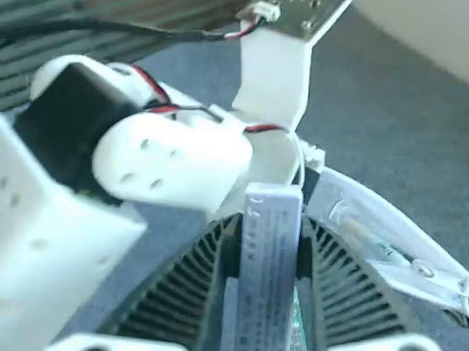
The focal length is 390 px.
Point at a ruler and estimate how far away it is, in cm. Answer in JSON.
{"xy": [262, 308], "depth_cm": 11.6}
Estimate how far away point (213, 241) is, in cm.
11.2
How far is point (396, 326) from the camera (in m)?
0.082
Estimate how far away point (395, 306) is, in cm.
8.7
